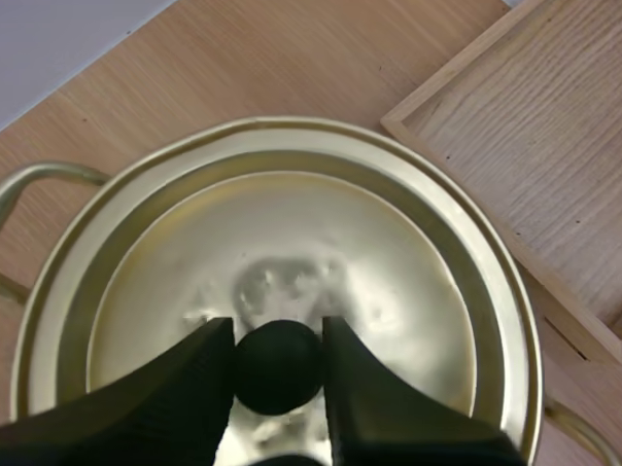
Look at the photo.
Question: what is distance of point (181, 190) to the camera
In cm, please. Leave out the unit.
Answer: 14.6

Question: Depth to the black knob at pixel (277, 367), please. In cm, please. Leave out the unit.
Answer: 10.8

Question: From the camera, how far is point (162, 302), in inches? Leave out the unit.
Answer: 5.6

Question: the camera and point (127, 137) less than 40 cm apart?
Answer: yes

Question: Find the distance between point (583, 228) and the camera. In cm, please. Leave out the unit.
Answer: 20.3

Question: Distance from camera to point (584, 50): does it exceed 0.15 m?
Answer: yes

